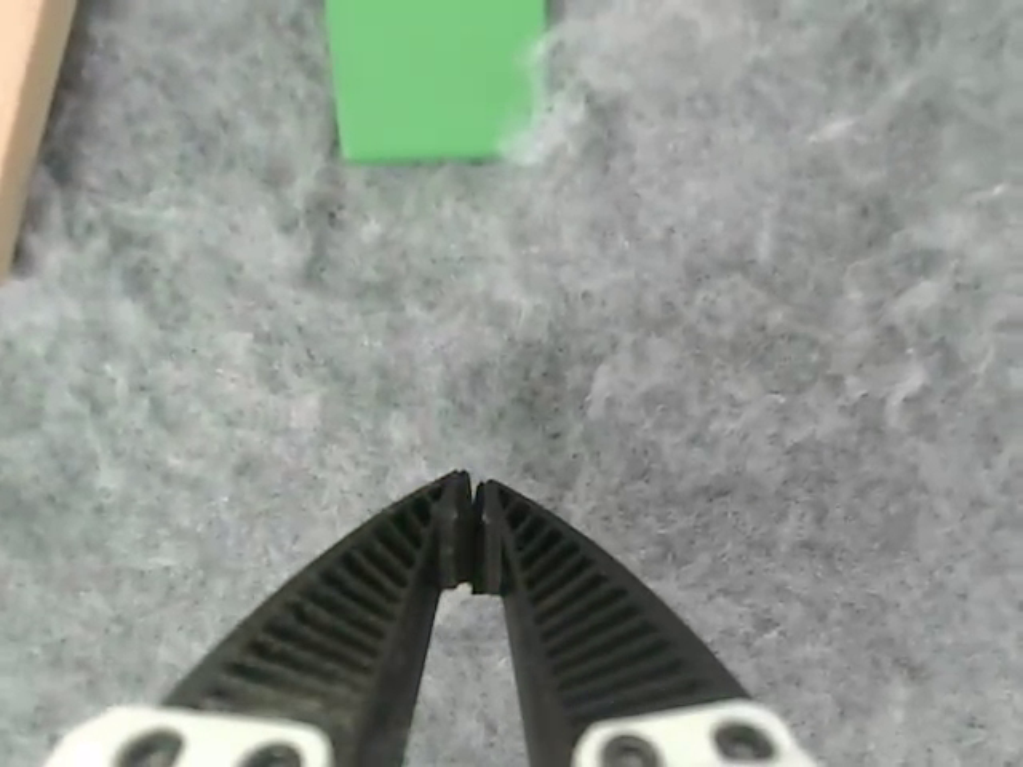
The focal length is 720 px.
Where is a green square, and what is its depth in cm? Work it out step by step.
Location: (435, 83)
Endpoints: (334, 81), (537, 81)
Span in the image = 537 - 334 = 203 px
Physical span ≈ 3.3 cm
Depth = focal length · physical span / span in the image = 720 · 3.3 / 203 = 11.7 cm
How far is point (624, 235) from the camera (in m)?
0.136
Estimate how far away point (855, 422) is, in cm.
14.9
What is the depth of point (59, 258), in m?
0.126
